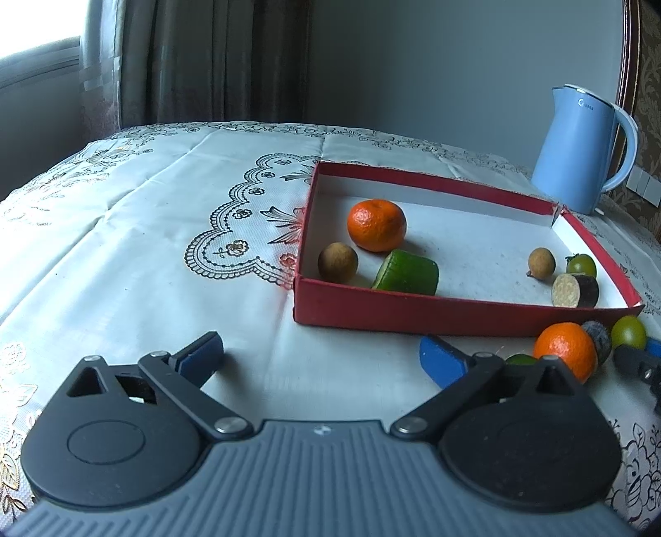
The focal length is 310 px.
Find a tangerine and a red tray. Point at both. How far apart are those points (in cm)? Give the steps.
Tangerine: pixel (375, 222), depth ≈ 21.3 cm
Red tray: pixel (480, 231), depth ≈ 27.8 cm
Difference across the image ≈ 12.1 cm
Depth difference = 27.8 − 21.3 = 6.5 cm
Total distance = √(difference across the image² + depth difference²) = √(12.1² + 6.5²) = 13.7 cm
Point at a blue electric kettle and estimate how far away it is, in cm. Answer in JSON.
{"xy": [572, 165], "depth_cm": 38.9}
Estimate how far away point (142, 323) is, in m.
0.157
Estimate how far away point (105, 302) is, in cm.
16.4
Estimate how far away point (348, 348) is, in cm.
16.0
